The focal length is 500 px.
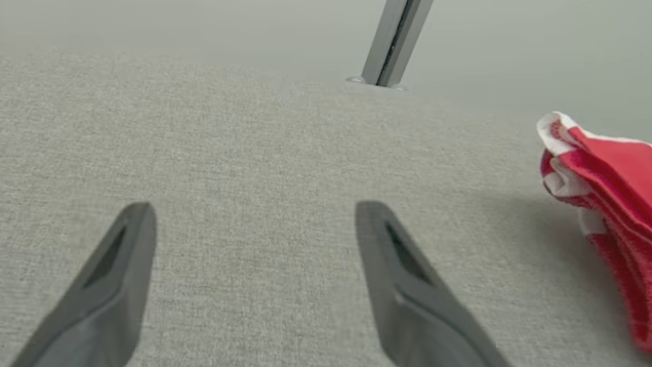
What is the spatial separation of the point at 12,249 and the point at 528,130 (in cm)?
39.8

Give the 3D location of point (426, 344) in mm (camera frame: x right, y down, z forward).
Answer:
(14, 23, 75)

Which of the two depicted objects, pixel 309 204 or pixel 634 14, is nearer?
pixel 309 204

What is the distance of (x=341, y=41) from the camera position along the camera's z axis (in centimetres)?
78.7

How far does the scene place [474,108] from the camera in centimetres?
46.0

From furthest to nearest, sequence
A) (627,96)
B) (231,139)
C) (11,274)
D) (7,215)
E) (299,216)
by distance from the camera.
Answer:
1. (627,96)
2. (231,139)
3. (299,216)
4. (7,215)
5. (11,274)

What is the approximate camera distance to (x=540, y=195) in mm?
346

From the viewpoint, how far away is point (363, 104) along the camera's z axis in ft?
1.341

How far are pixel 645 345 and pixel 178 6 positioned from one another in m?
0.687

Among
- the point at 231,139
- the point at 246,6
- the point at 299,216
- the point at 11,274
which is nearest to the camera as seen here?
the point at 11,274

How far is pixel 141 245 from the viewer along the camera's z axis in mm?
92

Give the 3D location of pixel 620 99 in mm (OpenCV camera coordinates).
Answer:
(505, -144, 915)

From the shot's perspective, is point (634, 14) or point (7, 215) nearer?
point (7, 215)

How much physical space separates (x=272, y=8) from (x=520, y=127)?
1.439 ft

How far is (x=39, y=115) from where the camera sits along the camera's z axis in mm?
279

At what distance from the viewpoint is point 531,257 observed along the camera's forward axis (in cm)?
28.3

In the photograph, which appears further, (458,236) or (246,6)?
(246,6)

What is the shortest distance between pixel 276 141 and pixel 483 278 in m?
0.145

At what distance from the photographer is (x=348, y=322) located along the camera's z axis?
0.213m

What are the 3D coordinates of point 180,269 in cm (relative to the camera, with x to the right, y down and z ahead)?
(-6.2, 3.7, 21.0)

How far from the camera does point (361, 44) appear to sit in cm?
79.7

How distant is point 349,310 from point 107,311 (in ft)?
0.503

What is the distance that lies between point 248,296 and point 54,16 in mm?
682
